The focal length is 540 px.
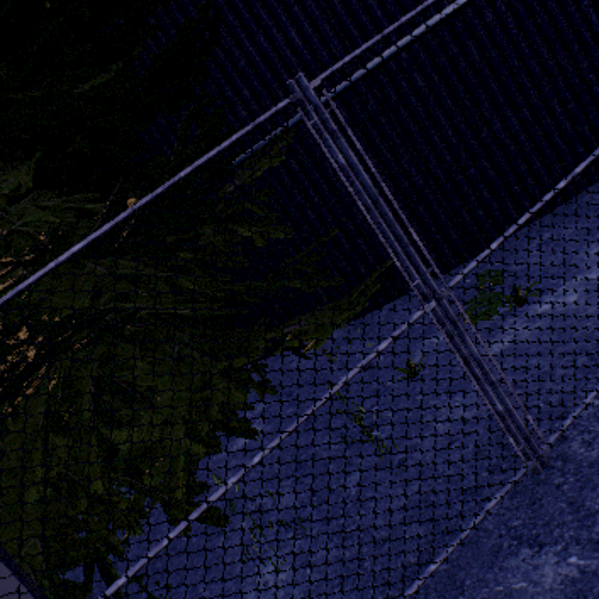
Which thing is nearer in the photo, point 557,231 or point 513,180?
point 557,231

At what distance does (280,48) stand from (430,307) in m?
4.89

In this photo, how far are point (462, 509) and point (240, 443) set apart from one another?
3.50 meters

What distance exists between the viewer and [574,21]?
7.32 metres

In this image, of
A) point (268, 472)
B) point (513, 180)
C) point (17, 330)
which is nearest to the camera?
point (17, 330)

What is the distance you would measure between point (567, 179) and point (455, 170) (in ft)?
11.5

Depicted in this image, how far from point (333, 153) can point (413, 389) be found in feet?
10.7

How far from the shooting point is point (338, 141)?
3403mm

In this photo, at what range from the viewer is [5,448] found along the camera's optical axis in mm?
4498

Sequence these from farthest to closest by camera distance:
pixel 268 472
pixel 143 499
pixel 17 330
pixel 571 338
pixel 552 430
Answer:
1. pixel 268 472
2. pixel 143 499
3. pixel 571 338
4. pixel 552 430
5. pixel 17 330

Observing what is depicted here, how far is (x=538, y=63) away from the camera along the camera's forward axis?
734cm

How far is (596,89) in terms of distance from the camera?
756 cm

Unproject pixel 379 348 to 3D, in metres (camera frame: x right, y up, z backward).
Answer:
(0.48, -0.31, -3.55)

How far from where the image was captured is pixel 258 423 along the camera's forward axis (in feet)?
23.9

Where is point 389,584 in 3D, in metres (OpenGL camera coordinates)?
(0.54, -1.80, -3.59)

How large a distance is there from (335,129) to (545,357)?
121 inches

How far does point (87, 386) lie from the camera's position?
193 inches

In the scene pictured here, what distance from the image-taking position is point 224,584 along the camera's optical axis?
486cm

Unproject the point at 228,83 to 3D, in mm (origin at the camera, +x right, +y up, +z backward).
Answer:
(-1009, 2951, -7274)

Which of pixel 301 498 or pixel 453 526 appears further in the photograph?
pixel 301 498

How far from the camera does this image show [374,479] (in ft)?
16.4

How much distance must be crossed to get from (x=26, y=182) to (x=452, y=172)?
5377 millimetres

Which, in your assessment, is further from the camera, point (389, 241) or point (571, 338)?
point (571, 338)
